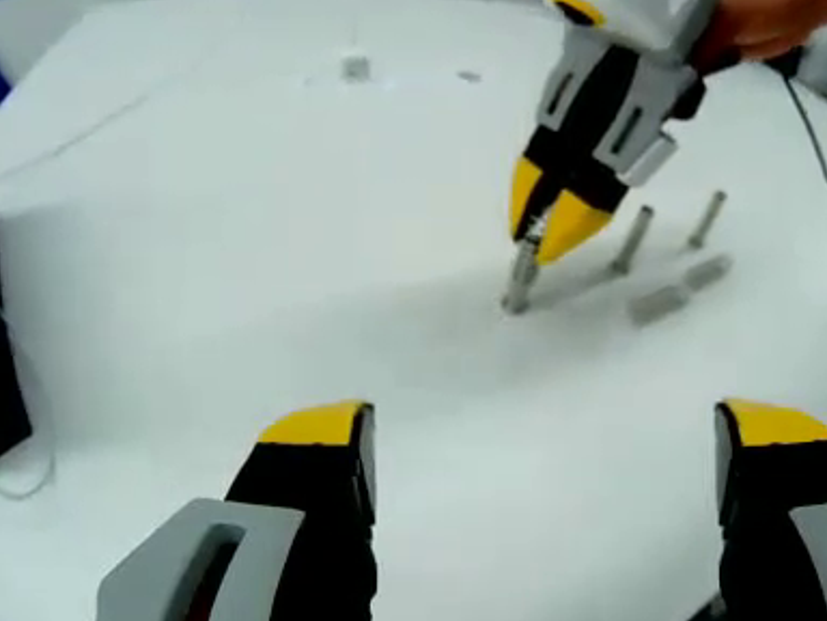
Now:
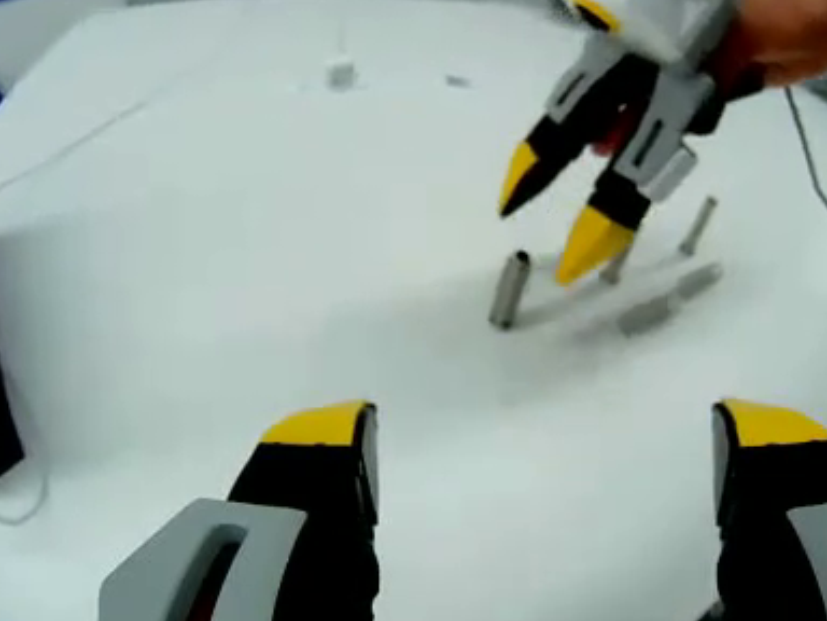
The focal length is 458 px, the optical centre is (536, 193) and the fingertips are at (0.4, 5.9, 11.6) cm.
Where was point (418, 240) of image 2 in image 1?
[426, 231]
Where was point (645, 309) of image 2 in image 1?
[653, 300]
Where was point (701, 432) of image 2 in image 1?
[702, 430]
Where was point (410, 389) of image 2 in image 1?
[411, 381]
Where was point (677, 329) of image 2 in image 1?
[685, 320]
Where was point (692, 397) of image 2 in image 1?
[695, 392]
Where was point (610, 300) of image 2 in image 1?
[619, 290]
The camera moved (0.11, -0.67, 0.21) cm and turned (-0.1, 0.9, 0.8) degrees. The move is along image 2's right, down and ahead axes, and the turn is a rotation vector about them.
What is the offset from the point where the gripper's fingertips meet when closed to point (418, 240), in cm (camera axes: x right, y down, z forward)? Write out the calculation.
Match in image 1: (426, 231)
Lens distortion: small
With the camera's turn undone = (426, 231) rotated by (0.1, -0.9, -0.8) degrees = (419, 232)
Parallax in y = 232 − 240 = -8 px, too small to triangulate
Depth by eye ≈ 33.0 cm
Right of the camera ≈ -8.7 cm
Down from the camera ≈ 3.4 cm
Offset = (right, down, depth) − fingertips = (-8.7, 3.4, 33.0) − (0.4, 5.9, 11.6) = (-9.1, -2.5, 21.4) cm
Between the fingers? no
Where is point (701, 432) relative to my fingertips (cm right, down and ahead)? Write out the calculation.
Match in image 1: (702, 430)
Lens distortion: too large to triangulate
Depth by eye ≈ 24.3 cm
Right of the camera ≈ 10.2 cm
Down from the camera ≈ 14.8 cm
Offset = (right, down, depth) − fingertips = (10.2, 14.8, 24.3) − (0.4, 5.9, 11.6) = (9.8, 8.9, 12.7) cm
Between the fingers? no
